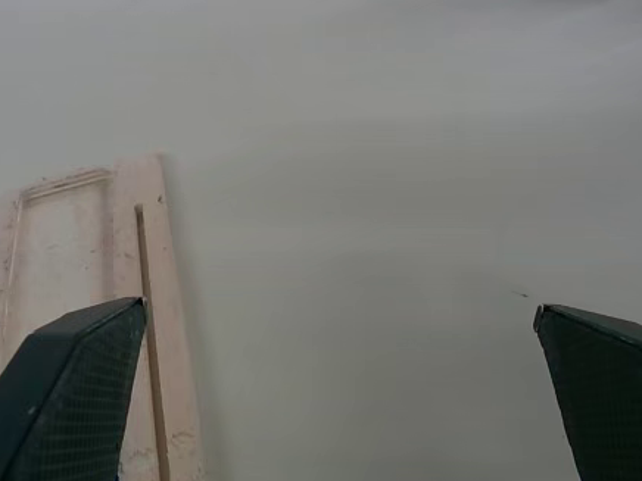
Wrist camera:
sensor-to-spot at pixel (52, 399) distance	6.3cm.
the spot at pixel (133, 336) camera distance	9.3cm.
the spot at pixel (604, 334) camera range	8.2cm.
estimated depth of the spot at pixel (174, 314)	15.5cm.
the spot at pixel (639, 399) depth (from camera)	7.2cm.
